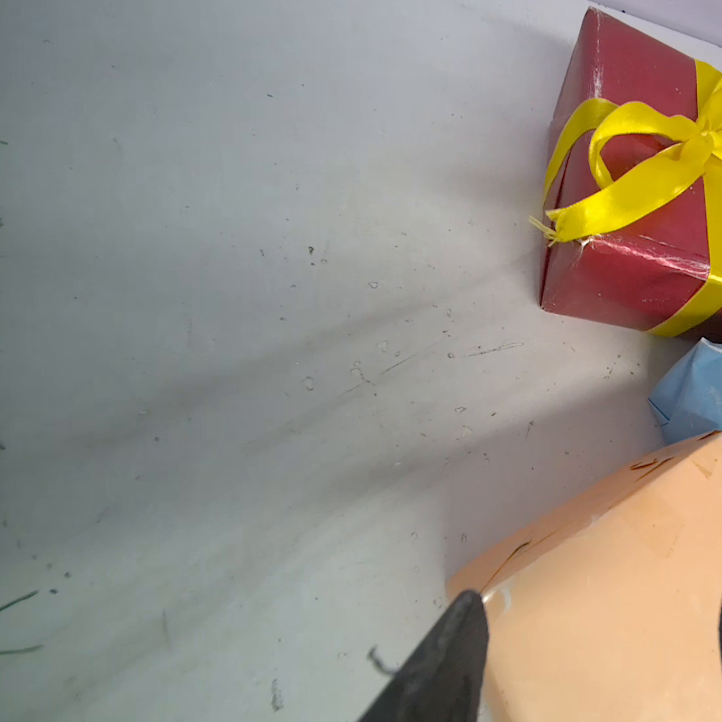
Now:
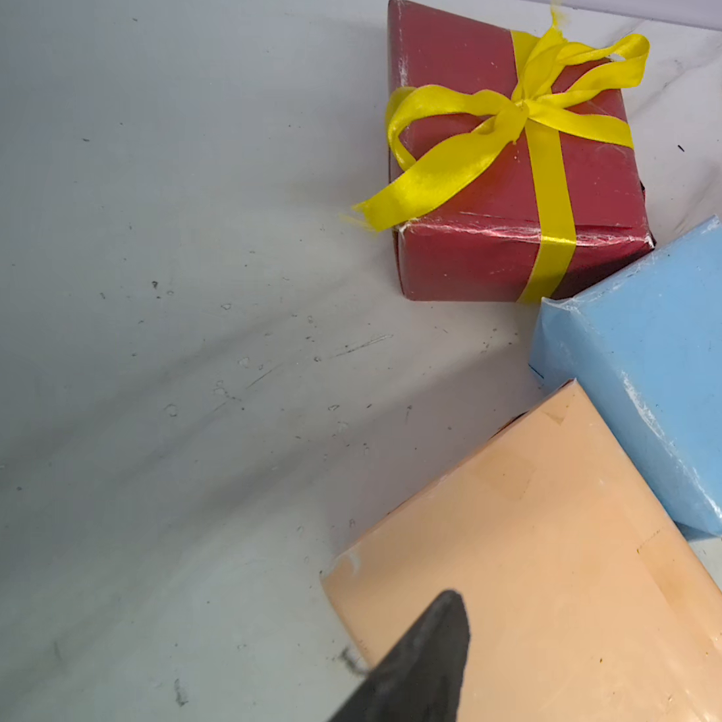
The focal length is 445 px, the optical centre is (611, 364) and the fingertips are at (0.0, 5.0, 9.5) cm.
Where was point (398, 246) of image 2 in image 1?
[553, 255]
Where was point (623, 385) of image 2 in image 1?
out of view
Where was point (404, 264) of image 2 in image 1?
[558, 275]
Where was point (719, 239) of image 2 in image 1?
out of view
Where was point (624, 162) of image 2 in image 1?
out of view
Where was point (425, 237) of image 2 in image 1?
[601, 255]
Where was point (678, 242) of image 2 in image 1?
out of view
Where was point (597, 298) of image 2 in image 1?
out of view
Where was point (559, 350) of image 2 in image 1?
[707, 395]
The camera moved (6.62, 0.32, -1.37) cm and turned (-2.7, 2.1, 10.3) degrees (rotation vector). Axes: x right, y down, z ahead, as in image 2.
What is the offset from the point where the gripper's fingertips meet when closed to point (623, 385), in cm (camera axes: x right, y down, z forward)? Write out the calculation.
In image 1: out of view, so can't triangulate
Estimated depth ~ 21.3 cm
Right of the camera = (x - centre x) * depth / focal length = (623 - 611) * 21.3 / 445 = 0.6 cm
Down from the camera = (y - centre y) * depth / focal length = (385 - 364) * 21.3 / 445 = 1.0 cm
Offset = (right, down, depth) - fingertips = (0.6, 1.0, 21.3) - (0.0, 5.0, 9.5) = (0.6, -4.0, 11.8) cm
Is that point where the fingertips would close? no
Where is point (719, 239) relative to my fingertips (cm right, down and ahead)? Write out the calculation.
In image 1: out of view, so can't triangulate
Estimated depth ~ 27.1 cm
Right of the camera ~ 6.6 cm
Down from the camera ~ -7.1 cm
Offset = (right, down, depth) - fingertips = (6.6, -7.1, 27.1) - (0.0, 5.0, 9.5) = (6.6, -12.1, 17.6) cm
Is that point where the fingertips would close? no
